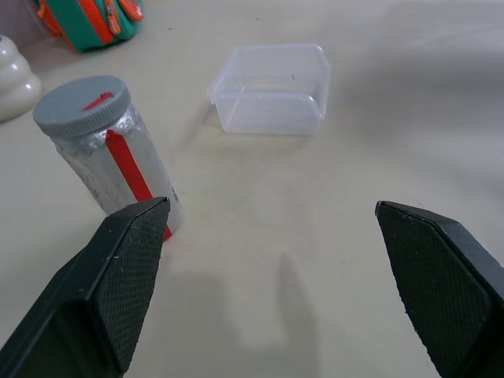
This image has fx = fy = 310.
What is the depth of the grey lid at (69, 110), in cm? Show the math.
Physical size ≈ 4.7 cm
Edges: (36, 123), (127, 90)
Size in pixels = √((127 - 36)² + (123 - 90)²) = 97 px
Distance = focal length × physical size / size in pixels = 310 × 4.7 / 97 = 15.0 cm
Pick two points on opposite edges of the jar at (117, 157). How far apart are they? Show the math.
Physical size ≈ 4.6 cm
Edges: (84, 183), (148, 135)
Size in pixels = √((148 - 84)² + (183 - 135)²) = 80 px
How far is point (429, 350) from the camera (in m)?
0.07
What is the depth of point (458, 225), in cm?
7.5
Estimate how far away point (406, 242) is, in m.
0.08
